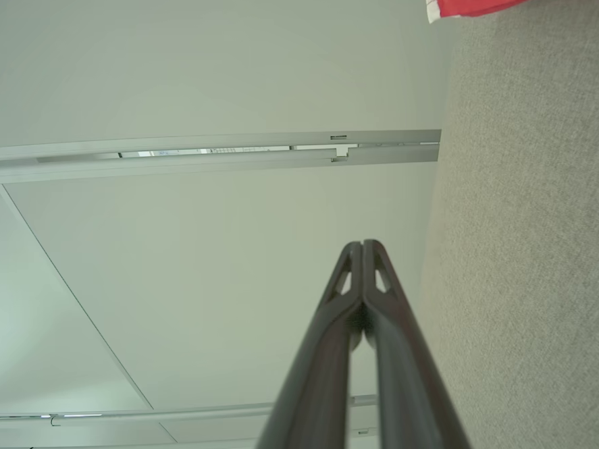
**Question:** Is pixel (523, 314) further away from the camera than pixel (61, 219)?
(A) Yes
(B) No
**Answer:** B

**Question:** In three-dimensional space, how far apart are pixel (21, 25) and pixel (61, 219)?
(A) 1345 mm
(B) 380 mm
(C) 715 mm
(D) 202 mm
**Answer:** B

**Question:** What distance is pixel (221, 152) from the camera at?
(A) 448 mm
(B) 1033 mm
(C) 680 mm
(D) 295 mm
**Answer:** C

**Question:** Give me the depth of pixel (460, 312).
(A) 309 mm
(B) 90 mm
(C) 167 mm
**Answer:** A

